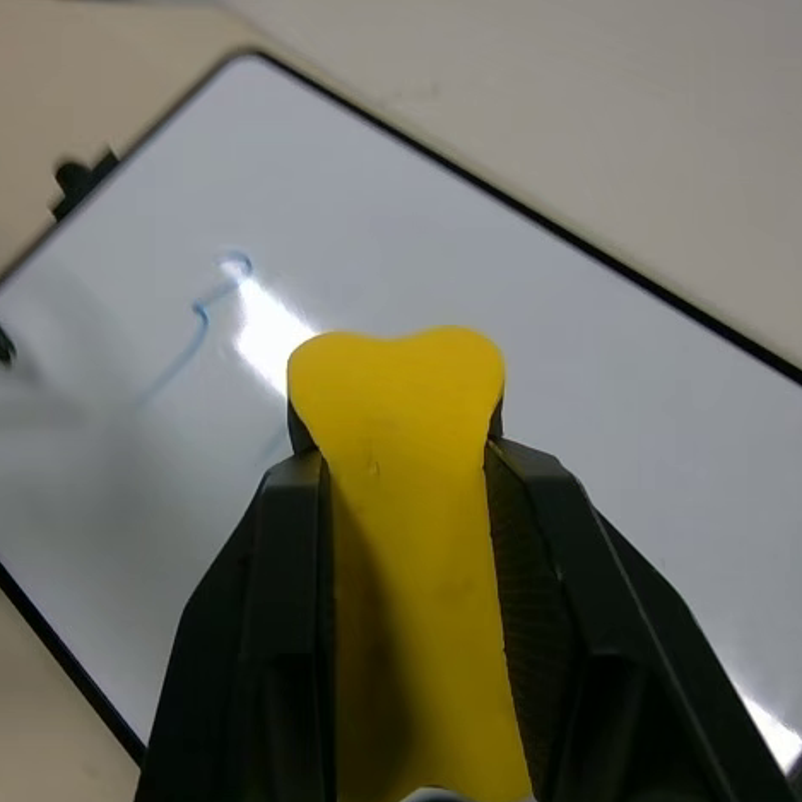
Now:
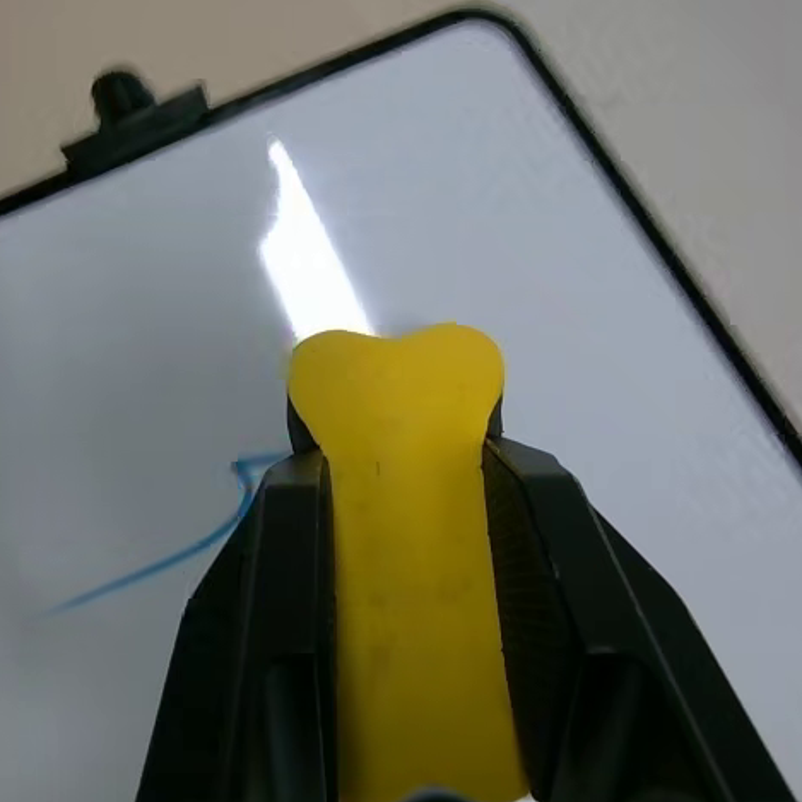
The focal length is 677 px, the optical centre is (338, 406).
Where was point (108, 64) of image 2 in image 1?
[59, 158]
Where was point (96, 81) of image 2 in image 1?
[57, 172]
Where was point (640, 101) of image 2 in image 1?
[350, 57]
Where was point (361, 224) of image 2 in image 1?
[220, 180]
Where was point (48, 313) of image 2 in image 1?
[72, 292]
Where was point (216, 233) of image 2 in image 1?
[145, 217]
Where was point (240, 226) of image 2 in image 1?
[156, 208]
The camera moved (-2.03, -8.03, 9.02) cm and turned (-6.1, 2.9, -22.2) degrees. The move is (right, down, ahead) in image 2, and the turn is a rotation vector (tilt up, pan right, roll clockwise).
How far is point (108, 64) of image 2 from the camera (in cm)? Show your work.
Same point in image 1: (59, 158)
Lens distortion: small
With the camera's turn undone = (59, 158) rotated by (6.1, -2.9, 22.2) degrees = (141, -34)
Disparity in y = -34 - 64 = -98 px
Pixels from centre = -34 - 406 = -440 px
Depth = (focal length * move down - pixels from centre * move ahead) / disparity = (677 * (-8.03) - (-440) * 9.02) / (-98) = (-5436.31 - (-3968.8)) / (-98) = -1467.51 / (-98) = 15.0 cm
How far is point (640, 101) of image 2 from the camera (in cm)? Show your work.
Same point in image 1: (350, 57)
Lens distortion: small
With the camera's turn undone = (350, 57) rotated by (6.1, -2.9, 22.2) degrees = (469, -10)
Disparity in x = 469 - 640 = -171 px
Pixels from centre = 469 - 338 = 131 px
Depth = (focal length * move right - pixels from centre * move ahead) / disparity = (677 * (-2.03) - 131 * 9.02) / (-171) = (-1374.31 - 1181.62) / (-171) = -2555.93 / (-171) = 14.9 cm
